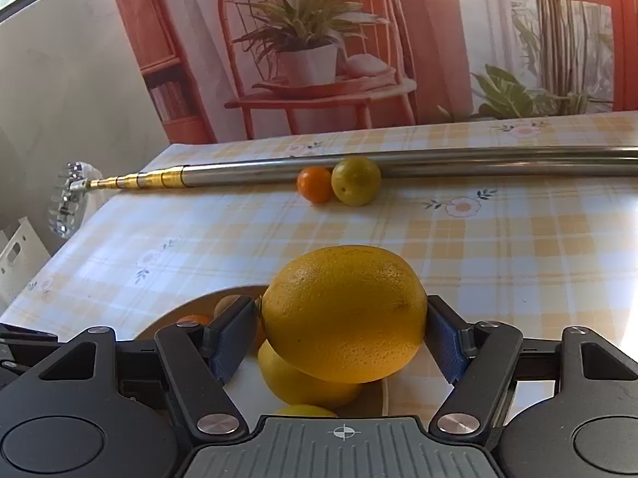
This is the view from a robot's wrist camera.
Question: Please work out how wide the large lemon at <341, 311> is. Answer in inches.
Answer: 2.0 inches

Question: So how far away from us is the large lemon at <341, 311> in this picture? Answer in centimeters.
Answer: 11.6 centimeters

